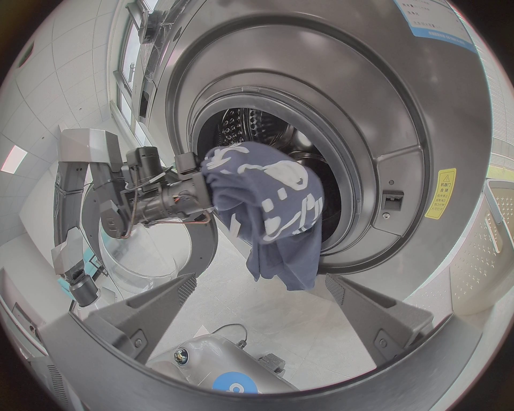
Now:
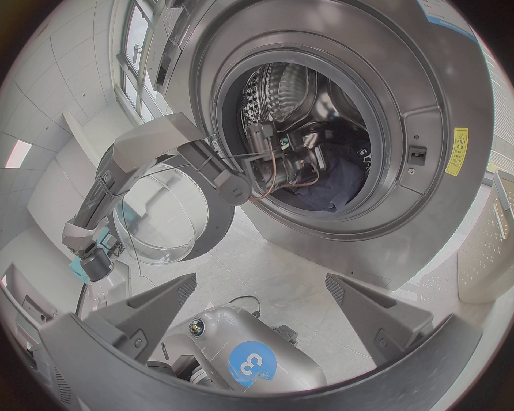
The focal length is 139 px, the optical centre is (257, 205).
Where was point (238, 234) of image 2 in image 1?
[226, 260]
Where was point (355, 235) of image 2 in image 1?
[335, 269]
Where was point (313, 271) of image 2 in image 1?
[301, 299]
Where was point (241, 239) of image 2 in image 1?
[229, 265]
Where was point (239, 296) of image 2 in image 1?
[226, 324]
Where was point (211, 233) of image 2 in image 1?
[195, 264]
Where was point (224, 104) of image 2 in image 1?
[198, 144]
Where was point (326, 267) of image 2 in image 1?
[313, 294]
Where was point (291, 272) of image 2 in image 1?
[278, 299]
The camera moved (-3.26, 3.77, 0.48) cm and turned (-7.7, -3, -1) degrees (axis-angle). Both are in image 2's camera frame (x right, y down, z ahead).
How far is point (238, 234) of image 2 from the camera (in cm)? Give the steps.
Match in image 1: (226, 260)
Lens distortion: small
Without the rotation = (226, 260) rotated by (7.7, 3, 1) degrees = (234, 238)
Disparity in x = 234 - 238 = -4 px, too small to triangulate
Estimated depth ~ 82.8 cm
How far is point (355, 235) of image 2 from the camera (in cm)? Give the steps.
Match in image 1: (335, 269)
Lens distortion: too large to triangulate
Estimated depth ~ 25.0 cm
